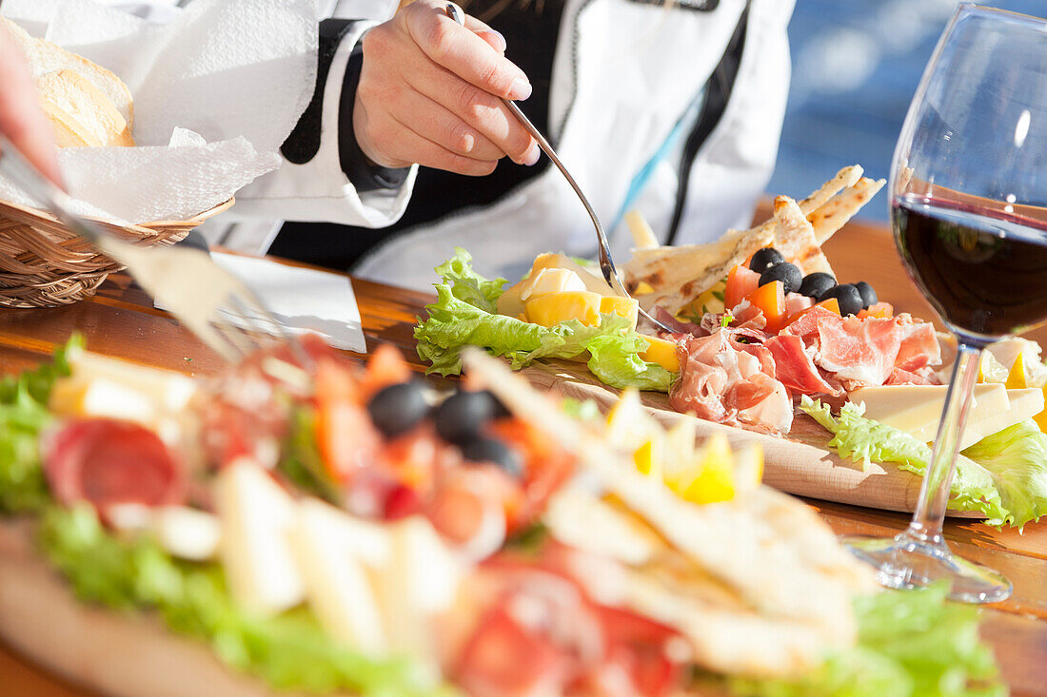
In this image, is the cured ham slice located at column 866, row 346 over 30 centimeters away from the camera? Yes.
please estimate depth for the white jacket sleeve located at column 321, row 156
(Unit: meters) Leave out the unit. 0.902
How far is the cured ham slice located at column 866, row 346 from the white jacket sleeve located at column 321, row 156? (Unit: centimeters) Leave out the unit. 37.6
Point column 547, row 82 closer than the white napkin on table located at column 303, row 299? No.
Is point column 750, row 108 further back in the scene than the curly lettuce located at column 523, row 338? Yes.
